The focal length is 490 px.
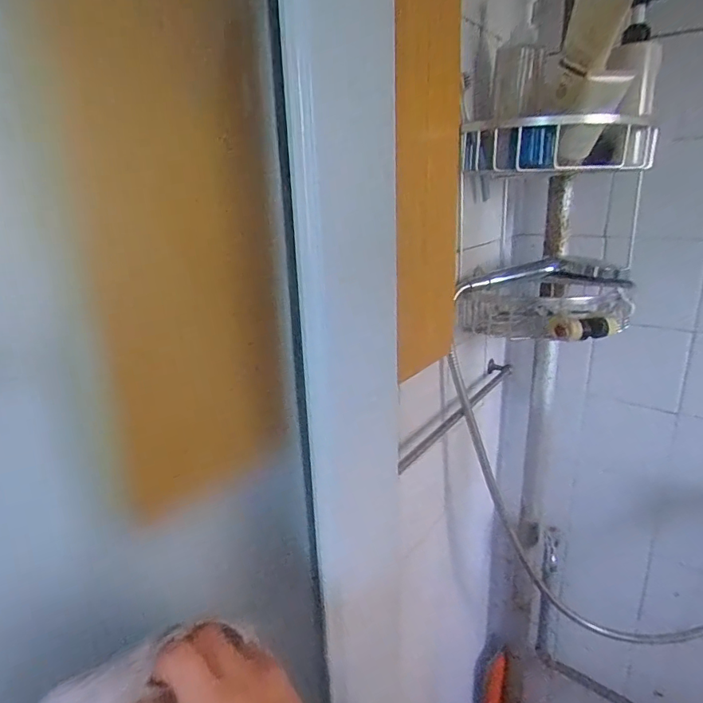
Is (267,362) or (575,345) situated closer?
(267,362)

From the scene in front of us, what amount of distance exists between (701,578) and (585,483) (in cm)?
24.4

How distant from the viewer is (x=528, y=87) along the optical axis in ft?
2.103

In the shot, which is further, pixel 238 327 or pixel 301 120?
pixel 238 327

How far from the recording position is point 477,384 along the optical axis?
0.905 meters

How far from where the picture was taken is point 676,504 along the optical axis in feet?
2.966

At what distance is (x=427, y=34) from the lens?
497 millimetres

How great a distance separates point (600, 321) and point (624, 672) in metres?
0.814

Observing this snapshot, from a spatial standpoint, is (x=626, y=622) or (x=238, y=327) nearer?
(x=238, y=327)

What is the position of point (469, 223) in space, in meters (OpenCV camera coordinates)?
(0.190, -0.206, 0.791)

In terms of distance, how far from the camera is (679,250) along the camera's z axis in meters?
0.834

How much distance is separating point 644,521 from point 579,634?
11.51 inches

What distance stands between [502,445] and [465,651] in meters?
0.478

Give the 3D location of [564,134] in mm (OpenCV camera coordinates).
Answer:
(272, -277, 627)

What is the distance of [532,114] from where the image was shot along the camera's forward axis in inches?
25.44

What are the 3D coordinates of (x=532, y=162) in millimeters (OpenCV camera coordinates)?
(228, -238, 621)

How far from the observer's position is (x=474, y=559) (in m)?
1.077

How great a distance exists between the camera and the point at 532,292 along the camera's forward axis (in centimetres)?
82.7

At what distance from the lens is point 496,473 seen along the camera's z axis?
1038mm

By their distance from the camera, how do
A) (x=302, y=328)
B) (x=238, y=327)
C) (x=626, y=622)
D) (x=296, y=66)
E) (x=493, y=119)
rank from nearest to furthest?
1. (x=296, y=66)
2. (x=302, y=328)
3. (x=238, y=327)
4. (x=493, y=119)
5. (x=626, y=622)

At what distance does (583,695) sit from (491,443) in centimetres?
60.1

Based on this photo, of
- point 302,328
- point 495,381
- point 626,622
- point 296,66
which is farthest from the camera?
point 626,622

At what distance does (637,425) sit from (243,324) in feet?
2.605
